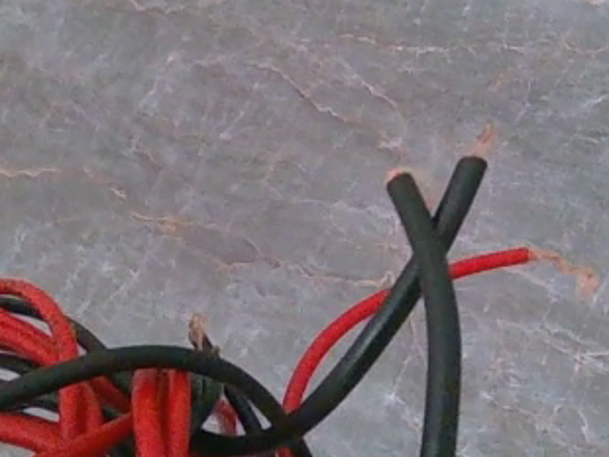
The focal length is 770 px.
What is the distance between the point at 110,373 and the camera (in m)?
0.12

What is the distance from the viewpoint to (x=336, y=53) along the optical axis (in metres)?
0.40

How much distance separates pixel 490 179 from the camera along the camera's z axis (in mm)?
343

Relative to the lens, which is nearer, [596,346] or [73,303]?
[596,346]

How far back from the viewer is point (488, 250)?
0.33 meters

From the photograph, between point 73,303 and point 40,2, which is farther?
point 40,2

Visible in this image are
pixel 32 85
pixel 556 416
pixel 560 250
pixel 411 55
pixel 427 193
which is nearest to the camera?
pixel 556 416

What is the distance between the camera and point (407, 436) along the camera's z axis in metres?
0.32

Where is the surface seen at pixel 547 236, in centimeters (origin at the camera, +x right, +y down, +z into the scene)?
(10.1, 0.3, 32.6)

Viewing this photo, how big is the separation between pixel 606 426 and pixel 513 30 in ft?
0.60

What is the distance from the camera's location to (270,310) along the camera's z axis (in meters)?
0.36

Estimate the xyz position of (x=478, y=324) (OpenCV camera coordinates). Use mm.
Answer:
(72, 40, 323)

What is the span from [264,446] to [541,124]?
0.26 meters

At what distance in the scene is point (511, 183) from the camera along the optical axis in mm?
339

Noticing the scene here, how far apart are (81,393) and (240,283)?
0.25 meters

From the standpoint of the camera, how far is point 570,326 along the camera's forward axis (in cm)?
30.9

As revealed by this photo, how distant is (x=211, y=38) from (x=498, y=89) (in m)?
0.17

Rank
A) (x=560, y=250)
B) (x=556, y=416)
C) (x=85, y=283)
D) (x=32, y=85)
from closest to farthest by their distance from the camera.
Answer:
(x=556, y=416) < (x=560, y=250) < (x=85, y=283) < (x=32, y=85)

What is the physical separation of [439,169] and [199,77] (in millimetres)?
153

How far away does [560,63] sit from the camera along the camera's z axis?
1.150 feet

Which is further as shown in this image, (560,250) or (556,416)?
(560,250)

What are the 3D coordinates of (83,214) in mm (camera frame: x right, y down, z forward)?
(-124, -8, 425)

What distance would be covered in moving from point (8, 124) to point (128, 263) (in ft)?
0.48
